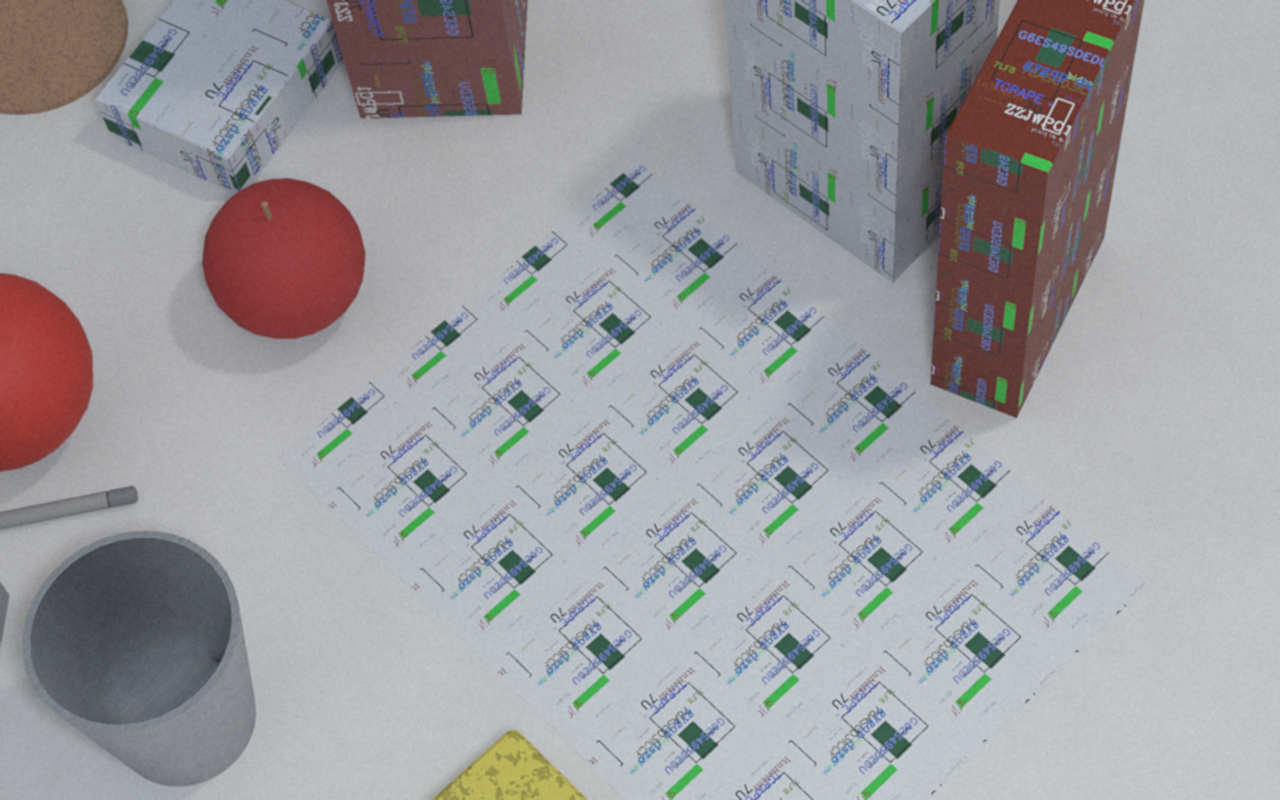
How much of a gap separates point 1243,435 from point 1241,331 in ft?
0.164

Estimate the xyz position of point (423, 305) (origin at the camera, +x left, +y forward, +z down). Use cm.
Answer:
(9.4, 108.0, -4.1)

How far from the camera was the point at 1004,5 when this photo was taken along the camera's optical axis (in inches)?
44.78

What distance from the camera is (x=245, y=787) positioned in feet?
3.203

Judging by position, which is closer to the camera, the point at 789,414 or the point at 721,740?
the point at 721,740

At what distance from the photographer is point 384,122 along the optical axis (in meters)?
1.130

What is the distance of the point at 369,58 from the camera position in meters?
1.091

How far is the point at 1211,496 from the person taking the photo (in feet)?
3.308

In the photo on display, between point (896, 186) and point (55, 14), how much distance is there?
425 millimetres

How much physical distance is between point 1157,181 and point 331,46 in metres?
0.375

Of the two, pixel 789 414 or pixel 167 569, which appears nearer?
pixel 167 569

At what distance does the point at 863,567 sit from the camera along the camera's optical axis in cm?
100.4

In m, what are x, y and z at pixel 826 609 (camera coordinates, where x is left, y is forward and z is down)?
(-0.075, 0.996, 0.084)

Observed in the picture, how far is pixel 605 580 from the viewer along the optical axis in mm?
1009

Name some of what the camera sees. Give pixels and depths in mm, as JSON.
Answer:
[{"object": "box", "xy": [221, 85], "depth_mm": 1108}]

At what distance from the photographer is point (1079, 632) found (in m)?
0.983

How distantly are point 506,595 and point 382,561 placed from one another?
0.055 metres

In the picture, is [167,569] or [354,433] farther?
[354,433]
